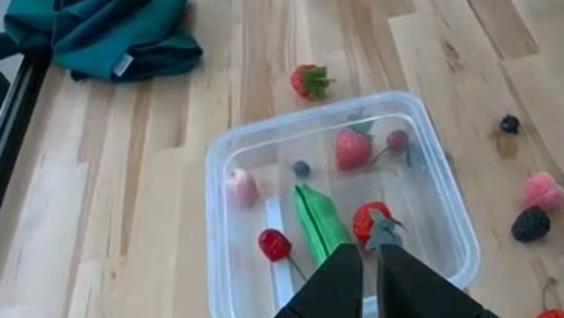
In this picture, how far from the camera is point (557, 121)? 16.6 inches
In this picture, how far from the camera is point (73, 124)? 22.9 inches
In this picture, how far from the camera is point (160, 196)? 18.9 inches
